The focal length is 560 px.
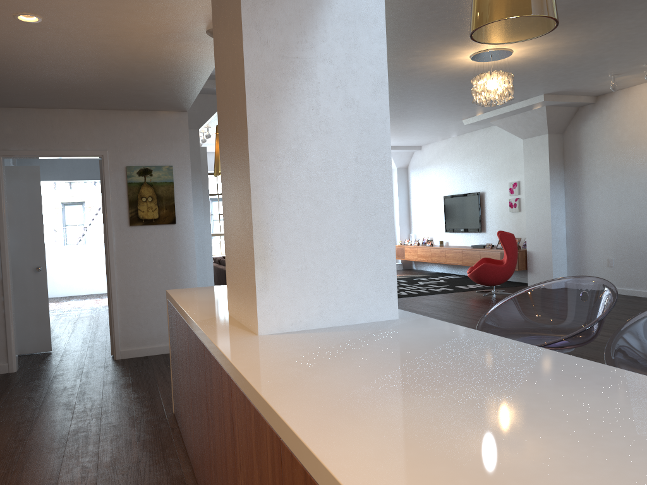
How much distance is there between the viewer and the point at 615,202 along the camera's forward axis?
27.3 ft

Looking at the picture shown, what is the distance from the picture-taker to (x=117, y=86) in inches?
185

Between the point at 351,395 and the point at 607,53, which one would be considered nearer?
the point at 351,395

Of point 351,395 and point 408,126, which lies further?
point 408,126

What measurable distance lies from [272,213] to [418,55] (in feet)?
14.4

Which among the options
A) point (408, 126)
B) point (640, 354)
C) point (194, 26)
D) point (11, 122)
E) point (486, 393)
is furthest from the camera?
point (408, 126)

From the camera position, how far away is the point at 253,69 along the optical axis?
6.91 ft

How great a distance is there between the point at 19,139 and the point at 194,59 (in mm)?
2343

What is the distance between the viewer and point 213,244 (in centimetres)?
1308

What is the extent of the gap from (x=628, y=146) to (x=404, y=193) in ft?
21.2

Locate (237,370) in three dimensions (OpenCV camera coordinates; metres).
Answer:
(-0.25, 0.38, 1.65)

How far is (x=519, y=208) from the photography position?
10284 mm

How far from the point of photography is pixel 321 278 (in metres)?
2.22

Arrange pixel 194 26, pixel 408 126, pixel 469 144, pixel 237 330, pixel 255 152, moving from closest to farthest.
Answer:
pixel 255 152 < pixel 237 330 < pixel 194 26 < pixel 408 126 < pixel 469 144

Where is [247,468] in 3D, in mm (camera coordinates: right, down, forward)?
(-218, 647, 1601)

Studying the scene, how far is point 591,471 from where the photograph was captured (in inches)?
35.3

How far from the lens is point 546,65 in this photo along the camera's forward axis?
656 centimetres

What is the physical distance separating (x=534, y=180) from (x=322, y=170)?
811 centimetres

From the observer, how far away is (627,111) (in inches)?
316

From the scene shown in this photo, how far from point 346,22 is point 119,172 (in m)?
4.01

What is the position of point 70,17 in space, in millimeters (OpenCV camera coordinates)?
(-1425, -1268, 3154)

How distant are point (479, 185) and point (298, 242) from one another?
980 centimetres

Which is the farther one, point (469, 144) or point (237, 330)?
point (469, 144)
